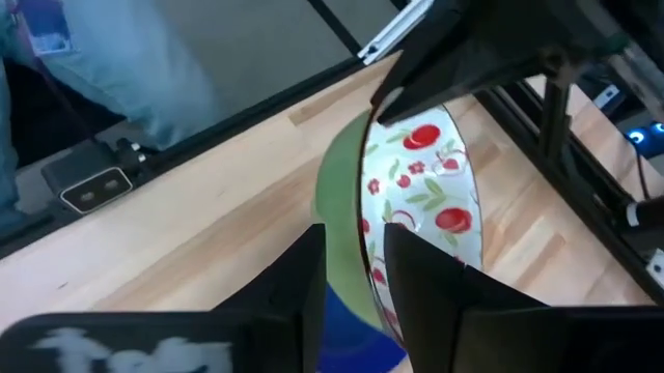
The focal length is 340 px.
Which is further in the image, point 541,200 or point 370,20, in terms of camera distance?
point 370,20

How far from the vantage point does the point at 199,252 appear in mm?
294

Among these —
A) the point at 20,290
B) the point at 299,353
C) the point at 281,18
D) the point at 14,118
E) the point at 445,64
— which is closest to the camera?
the point at 299,353

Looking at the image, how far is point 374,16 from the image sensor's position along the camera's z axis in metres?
1.610

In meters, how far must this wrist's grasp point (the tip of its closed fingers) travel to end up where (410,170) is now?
0.070

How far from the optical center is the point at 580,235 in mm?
412

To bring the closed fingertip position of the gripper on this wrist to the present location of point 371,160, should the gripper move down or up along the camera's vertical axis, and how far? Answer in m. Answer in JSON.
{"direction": "up", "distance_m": 0.031}

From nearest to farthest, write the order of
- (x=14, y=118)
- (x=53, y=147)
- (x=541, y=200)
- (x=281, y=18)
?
(x=541, y=200) → (x=14, y=118) → (x=53, y=147) → (x=281, y=18)

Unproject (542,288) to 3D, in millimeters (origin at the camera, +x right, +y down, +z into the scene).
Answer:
(238, 115, 373)

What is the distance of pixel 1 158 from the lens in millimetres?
514

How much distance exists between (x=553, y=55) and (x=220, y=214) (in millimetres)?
276

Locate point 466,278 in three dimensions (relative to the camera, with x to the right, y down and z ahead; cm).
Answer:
(2.9, 1.9, 7.0)

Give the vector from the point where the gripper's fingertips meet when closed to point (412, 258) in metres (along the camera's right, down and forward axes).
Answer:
(0.010, -0.001, -0.026)

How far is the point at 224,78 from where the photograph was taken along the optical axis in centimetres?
130.6

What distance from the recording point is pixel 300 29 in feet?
4.852

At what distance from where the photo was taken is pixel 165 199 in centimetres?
30.1

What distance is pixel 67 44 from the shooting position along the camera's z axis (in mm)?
537

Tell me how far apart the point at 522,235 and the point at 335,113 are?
261mm

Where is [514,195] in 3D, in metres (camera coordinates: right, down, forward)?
(0.225, 0.010, 0.407)

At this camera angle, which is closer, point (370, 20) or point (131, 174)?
point (131, 174)

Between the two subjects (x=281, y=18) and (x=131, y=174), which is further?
(x=281, y=18)

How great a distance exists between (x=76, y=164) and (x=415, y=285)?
0.264 m

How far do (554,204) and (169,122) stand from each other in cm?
60.3

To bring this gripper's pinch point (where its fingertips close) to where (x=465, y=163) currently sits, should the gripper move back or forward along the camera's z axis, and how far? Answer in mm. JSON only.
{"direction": "forward", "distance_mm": 61}

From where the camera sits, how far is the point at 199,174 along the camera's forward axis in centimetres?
31.6

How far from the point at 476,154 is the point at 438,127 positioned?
27.8cm

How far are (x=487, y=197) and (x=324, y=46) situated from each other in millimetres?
1271
